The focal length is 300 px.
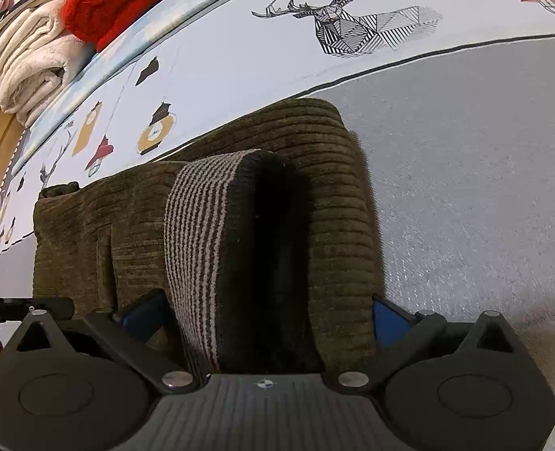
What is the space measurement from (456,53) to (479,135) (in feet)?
0.321

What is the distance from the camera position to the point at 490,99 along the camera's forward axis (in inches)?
7.08

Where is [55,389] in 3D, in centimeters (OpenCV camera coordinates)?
(-4.7, 3.5, 4.4)

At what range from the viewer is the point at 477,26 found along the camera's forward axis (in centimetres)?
20.5

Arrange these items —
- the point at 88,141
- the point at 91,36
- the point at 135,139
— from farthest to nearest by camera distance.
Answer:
the point at 91,36 > the point at 88,141 > the point at 135,139

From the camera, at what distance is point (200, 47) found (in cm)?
40.8

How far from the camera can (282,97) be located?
0.277 metres

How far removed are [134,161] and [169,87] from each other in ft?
0.427

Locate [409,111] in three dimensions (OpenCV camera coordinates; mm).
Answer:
(105, -90, 210)

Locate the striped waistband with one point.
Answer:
[198,242]

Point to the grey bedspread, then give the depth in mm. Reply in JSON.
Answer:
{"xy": [468, 195], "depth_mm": 168}

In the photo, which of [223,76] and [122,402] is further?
[223,76]

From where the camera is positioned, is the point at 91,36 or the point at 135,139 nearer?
the point at 135,139

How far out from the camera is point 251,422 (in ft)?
0.152

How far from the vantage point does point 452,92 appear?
197mm

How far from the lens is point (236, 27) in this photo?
383 mm

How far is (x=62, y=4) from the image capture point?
59.8 centimetres

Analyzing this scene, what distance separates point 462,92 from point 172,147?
30.9 cm

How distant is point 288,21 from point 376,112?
21.6 centimetres
